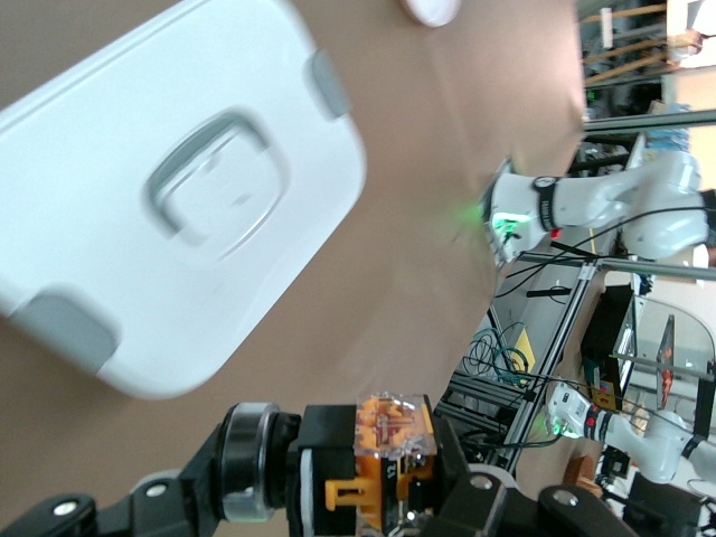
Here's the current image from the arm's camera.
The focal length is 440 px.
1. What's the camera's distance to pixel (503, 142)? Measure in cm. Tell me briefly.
Seen from the camera, pixel (503, 142) lies at a depth of 112.3 cm.
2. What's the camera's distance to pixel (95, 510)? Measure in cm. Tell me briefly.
Seen from the camera, pixel (95, 510) lies at a depth of 10.6 cm.
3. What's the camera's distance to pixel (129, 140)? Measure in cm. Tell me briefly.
Seen from the camera, pixel (129, 140) lies at a depth of 30.7 cm.
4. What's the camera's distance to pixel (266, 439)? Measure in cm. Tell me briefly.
Seen from the camera, pixel (266, 439) lies at a depth of 13.0 cm.
